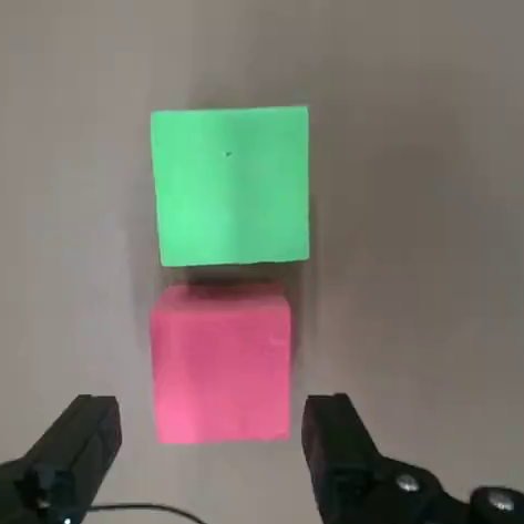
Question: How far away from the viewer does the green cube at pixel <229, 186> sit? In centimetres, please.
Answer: Approx. 16.7 cm

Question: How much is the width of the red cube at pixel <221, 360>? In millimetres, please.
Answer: Approx. 59 mm

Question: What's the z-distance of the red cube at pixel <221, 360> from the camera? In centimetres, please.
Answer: Approx. 18.1 cm

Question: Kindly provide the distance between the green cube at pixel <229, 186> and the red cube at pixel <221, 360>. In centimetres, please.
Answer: Approx. 7.2 cm

